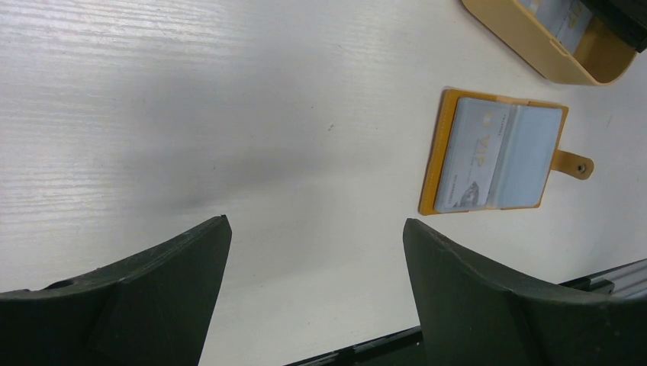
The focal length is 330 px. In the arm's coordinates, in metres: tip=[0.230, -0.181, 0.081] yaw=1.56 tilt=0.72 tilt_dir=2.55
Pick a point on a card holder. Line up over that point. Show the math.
Card holder: pixel (495, 158)
Going straight down, the gripper lands at: (272, 180)
Gap right in the image ≈ 0.195 m
Gap up in the image ≈ -0.003 m
Image right, in the arm's axes = (cos(yaw), sin(yaw)) = (cos(1.56), sin(1.56)) = (0.011, 1.000)
Image up, in the arm's axes = (-sin(yaw), cos(yaw)) = (-1.000, 0.011)
Move = gap right * image right + gap up * image up = 0.195 * (0.011, 1.000) + (-0.003) * (-1.000, 0.011) = (0.005, 0.195) m
Target = tip + move = (0.230, -0.181) + (0.005, 0.195) = (0.235, 0.014) m
Length of the move = sqrt(0.005^2 + 0.195^2) = 0.195 m
Lined up before the move (within 0.02 m)? 0.195 >= 0.02, so no
